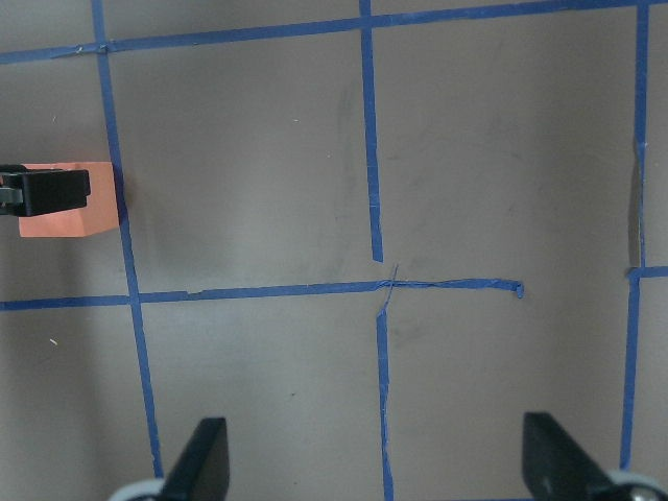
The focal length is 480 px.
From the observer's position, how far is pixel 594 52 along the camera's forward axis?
41.4cm

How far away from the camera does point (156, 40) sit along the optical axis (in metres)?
0.435

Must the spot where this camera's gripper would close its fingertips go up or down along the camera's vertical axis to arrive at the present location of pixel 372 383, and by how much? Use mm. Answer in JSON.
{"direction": "down", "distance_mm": 74}

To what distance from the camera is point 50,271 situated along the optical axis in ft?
1.585

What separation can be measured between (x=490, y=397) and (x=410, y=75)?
1.036ft

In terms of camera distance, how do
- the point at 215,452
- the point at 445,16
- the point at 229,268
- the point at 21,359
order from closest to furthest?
the point at 215,452 < the point at 445,16 < the point at 229,268 < the point at 21,359

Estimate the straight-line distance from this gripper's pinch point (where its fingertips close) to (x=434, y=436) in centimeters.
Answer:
36.6

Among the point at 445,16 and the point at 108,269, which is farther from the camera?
the point at 108,269

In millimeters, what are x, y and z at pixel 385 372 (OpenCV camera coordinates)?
(50, 119, 481)

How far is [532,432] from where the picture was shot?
0.451 feet

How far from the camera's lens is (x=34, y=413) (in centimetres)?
51.5

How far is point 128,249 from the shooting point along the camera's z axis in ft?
1.555

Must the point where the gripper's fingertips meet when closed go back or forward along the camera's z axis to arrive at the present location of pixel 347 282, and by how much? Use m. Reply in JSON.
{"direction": "forward", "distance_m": 0.306}

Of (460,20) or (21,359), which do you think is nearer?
(460,20)

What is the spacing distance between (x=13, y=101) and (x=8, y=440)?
358 millimetres

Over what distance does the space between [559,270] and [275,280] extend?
0.882ft

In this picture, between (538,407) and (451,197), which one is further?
(538,407)

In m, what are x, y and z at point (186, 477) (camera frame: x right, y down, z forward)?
(-0.035, 0.052, 0.112)

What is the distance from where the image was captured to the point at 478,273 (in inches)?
17.99

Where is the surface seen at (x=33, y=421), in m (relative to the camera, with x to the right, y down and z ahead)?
(-0.323, 0.181, 0.517)

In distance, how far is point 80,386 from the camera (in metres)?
0.505

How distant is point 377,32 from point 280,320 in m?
0.280

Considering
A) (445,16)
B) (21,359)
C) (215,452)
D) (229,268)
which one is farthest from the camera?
(21,359)

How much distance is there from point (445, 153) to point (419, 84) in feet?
0.216

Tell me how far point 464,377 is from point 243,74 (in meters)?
0.355

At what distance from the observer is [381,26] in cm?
42.1

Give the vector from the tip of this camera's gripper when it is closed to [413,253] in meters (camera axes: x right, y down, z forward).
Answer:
(0.062, -0.057, 0.297)
